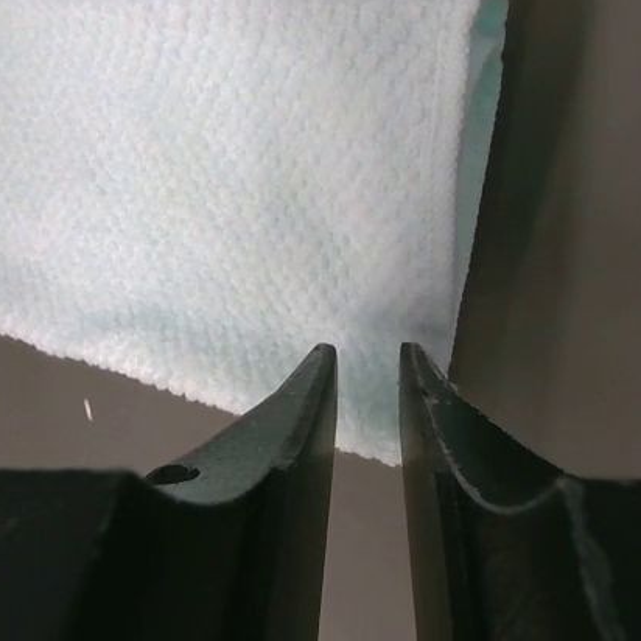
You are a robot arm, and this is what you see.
how far left-right is the towel at <187, 150> relative to the hand
Measure in cm.

left: 4.8 centimetres

Approach-axis distance from fingertips to the towel at <187, 150>, please. Measure in cm.

4.8 centimetres

